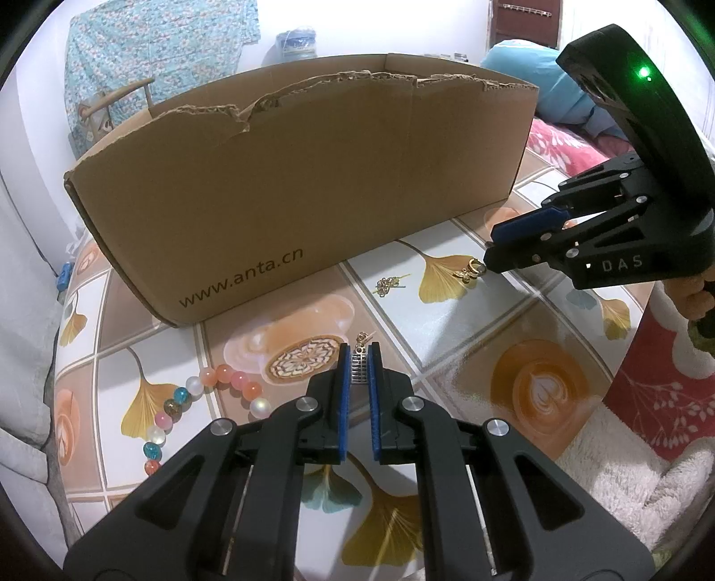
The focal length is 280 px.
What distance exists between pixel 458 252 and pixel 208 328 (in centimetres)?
16.4

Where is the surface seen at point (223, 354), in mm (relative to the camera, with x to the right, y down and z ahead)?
(-72, 36, 130)

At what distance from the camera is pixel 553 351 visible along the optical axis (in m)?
0.12

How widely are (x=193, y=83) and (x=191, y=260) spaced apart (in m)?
1.87

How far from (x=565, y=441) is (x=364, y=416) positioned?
10.4cm

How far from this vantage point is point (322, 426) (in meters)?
0.07

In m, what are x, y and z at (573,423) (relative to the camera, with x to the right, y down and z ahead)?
(0.111, 0.071, 0.096)

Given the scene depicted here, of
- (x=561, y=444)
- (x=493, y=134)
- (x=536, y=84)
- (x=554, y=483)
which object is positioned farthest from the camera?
(x=536, y=84)

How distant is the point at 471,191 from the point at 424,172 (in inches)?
2.26

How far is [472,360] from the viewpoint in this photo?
126mm

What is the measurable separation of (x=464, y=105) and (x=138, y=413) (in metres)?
0.25

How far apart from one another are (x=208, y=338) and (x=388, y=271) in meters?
0.11

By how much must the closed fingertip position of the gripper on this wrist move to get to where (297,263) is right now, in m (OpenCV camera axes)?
(-0.034, -0.047, 0.019)

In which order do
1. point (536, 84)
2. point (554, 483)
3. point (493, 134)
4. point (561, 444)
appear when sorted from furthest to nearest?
point (536, 84) → point (493, 134) → point (561, 444) → point (554, 483)

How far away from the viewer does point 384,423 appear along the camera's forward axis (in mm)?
74

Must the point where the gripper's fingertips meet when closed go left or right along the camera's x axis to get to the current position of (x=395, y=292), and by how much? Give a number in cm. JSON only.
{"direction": "right", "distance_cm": 2.1}

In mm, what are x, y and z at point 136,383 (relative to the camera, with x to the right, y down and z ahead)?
(-132, 58, 115)

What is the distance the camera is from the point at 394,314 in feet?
0.48

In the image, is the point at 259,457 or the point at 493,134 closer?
the point at 259,457

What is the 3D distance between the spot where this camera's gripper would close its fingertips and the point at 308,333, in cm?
2.9

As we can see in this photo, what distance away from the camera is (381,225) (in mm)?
162

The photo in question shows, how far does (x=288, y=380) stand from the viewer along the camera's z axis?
12.2 cm

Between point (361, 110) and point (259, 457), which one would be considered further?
point (361, 110)

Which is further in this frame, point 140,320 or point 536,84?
point 536,84

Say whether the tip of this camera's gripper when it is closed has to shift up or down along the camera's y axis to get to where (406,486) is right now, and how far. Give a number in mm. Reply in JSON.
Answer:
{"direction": "down", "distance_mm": 47}

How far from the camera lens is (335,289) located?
6.14 inches

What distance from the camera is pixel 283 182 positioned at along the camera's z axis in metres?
0.11
